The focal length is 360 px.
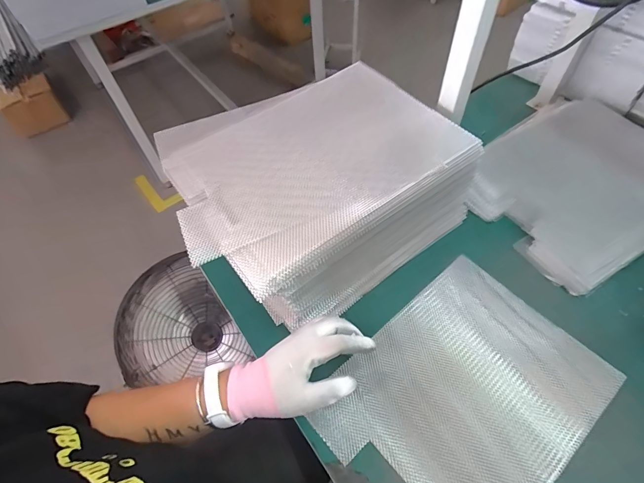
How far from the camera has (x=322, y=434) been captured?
0.440 metres

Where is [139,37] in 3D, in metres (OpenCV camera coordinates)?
(-1.184, -1.319, 2.351)

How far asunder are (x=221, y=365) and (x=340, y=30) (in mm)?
1817

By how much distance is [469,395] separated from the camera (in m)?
0.465

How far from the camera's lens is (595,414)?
433 millimetres

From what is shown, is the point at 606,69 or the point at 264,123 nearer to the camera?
the point at 264,123

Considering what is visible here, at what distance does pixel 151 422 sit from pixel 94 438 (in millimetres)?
76

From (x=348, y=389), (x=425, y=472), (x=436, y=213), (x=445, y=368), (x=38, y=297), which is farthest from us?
(x=38, y=297)

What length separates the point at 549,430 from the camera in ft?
1.416

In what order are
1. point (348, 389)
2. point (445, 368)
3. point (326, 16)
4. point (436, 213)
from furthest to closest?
point (326, 16) → point (436, 213) → point (445, 368) → point (348, 389)

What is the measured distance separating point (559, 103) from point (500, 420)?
2.050 ft

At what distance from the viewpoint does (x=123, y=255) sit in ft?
7.734

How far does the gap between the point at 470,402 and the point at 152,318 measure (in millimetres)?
803

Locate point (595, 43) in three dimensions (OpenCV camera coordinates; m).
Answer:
(0.485, -0.351, 0.644)

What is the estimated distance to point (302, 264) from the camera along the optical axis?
0.402m

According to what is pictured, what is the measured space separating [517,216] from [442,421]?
327 mm

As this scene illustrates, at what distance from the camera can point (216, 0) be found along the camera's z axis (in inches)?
84.69

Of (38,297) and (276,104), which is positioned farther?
(38,297)

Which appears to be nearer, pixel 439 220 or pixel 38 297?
pixel 439 220

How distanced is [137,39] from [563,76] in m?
2.581

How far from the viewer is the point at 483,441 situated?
435 mm

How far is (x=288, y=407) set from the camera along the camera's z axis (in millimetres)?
378

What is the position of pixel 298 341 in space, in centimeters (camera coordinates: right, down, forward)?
(-2.6, 11.1, 40.4)
